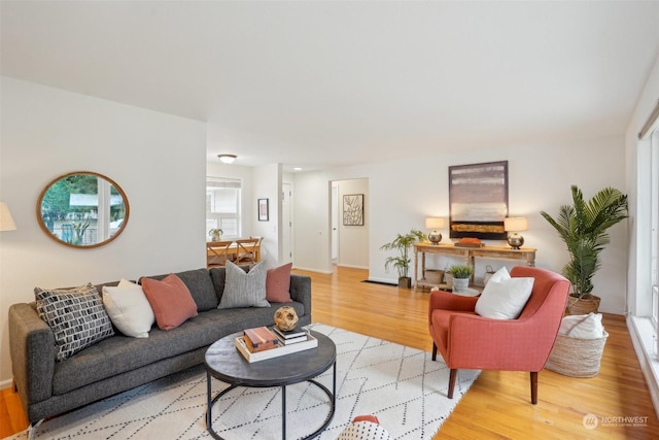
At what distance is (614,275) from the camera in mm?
4320

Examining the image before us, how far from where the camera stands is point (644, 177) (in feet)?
10.9

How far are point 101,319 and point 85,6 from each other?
6.19 feet

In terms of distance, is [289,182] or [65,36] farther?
[289,182]

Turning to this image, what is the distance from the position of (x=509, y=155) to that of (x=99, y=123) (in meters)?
5.21

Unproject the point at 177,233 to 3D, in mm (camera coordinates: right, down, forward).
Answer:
(-1621, 143, 3557)

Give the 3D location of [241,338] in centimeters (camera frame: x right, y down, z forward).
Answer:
(-59, 79, 223)

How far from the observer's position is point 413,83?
2635 mm

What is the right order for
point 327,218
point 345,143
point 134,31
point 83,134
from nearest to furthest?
point 134,31, point 83,134, point 345,143, point 327,218

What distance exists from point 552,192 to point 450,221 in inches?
58.1

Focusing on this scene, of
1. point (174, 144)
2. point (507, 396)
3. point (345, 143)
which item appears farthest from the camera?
point (345, 143)

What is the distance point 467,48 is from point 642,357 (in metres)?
2.94

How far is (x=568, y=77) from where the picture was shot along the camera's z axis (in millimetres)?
2525

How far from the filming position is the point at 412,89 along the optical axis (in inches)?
108

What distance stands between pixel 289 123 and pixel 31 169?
233 centimetres

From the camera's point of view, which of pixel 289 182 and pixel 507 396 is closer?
pixel 507 396

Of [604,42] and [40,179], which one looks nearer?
[604,42]

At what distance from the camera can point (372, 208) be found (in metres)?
6.58

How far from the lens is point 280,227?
21.5 ft

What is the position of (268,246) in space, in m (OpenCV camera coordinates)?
(-1.23, 0.54, 6.70)

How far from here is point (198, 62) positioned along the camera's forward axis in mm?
2291

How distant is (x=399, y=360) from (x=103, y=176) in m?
3.11

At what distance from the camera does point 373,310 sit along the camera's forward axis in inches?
176
